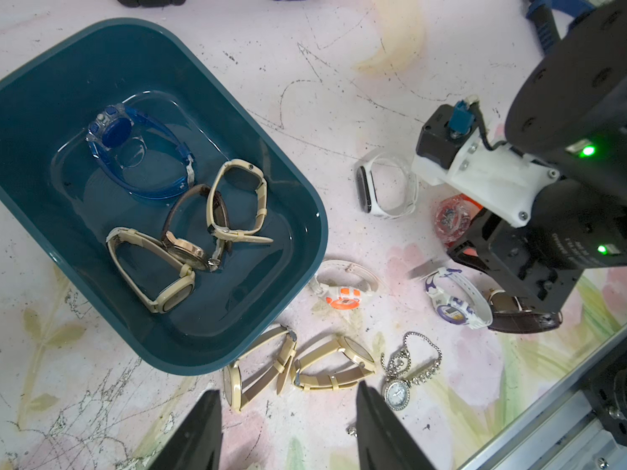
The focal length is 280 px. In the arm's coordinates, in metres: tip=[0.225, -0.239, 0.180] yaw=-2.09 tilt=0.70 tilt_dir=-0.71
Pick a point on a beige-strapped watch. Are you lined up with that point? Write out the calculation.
Beige-strapped watch: at (238, 396)
Going straight down, the gripper lands at: (260, 347)
Error right in the picture: about -0.018 m
Error up in the picture: about -0.030 m
Picture right, in the arm's axes = (cos(yaw), sin(yaw)) = (cos(-2.09), sin(-2.09)) = (-0.496, -0.868)
Picture up, in the arm's axes = (-sin(yaw), cos(yaw)) = (0.868, -0.496)
Move = error right * picture right + error up * picture up = -0.018 * (-0.496, -0.868) + (-0.030) * (0.868, -0.496) = (-0.017, 0.031) m
Goal = tip + move = (0.225, -0.239) + (-0.017, 0.031) = (0.208, -0.208) m
Distance to move = sqrt((-0.017)^2 + 0.031^2) = 0.035 m
Lined up (within 0.02 m)? 0.035 >= 0.02, so no
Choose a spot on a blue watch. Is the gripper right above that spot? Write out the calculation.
Blue watch: at (109, 130)
Going straight down, the gripper lands at: (260, 347)
Error right in the picture: about -0.132 m
Error up in the picture: about 0.169 m
Picture right, in the arm's axes = (cos(yaw), sin(yaw)) = (cos(-2.09), sin(-2.09)) = (-0.496, -0.868)
Picture up, in the arm's axes = (-sin(yaw), cos(yaw)) = (0.868, -0.496)
Move = error right * picture right + error up * picture up = -0.132 * (-0.496, -0.868) + 0.169 * (0.868, -0.496) = (0.212, 0.031) m
Goal = tip + move = (0.225, -0.239) + (0.212, 0.031) = (0.437, -0.208) m
Distance to move = sqrt(0.212^2 + 0.031^2) = 0.214 m
Lined up (within 0.02 m)? 0.214 >= 0.02, so no
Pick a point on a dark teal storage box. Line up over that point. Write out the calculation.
Dark teal storage box: at (123, 60)
Going straight down, the gripper lands at: (260, 347)
Error right in the picture: about -0.123 m
Error up in the picture: about 0.223 m
Picture right, in the arm's axes = (cos(yaw), sin(yaw)) = (cos(-2.09), sin(-2.09)) = (-0.496, -0.868)
Picture up, in the arm's axes = (-sin(yaw), cos(yaw)) = (0.868, -0.496)
Move = error right * picture right + error up * picture up = -0.123 * (-0.496, -0.868) + 0.223 * (0.868, -0.496) = (0.255, -0.004) m
Goal = tip + move = (0.225, -0.239) + (0.255, -0.004) = (0.480, -0.243) m
Distance to move = sqrt(0.255^2 + (-0.004)^2) = 0.255 m
Lined up before the move (within 0.02 m)? 0.255 >= 0.02, so no
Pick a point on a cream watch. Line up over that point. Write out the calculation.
Cream watch: at (339, 381)
Going straight down, the gripper lands at: (260, 347)
Error right in the picture: about 0.069 m
Error up in the picture: about -0.026 m
Picture right, in the arm's axes = (cos(yaw), sin(yaw)) = (cos(-2.09), sin(-2.09)) = (-0.496, -0.868)
Picture up, in the arm's axes = (-sin(yaw), cos(yaw)) = (0.868, -0.496)
Move = error right * picture right + error up * picture up = 0.069 * (-0.496, -0.868) + (-0.026) * (0.868, -0.496) = (-0.057, -0.047) m
Goal = tip + move = (0.225, -0.239) + (-0.057, -0.047) = (0.168, -0.286) m
Distance to move = sqrt((-0.057)^2 + (-0.047)^2) = 0.074 m
Lined up before the move (within 0.02 m)? 0.074 >= 0.02, so no
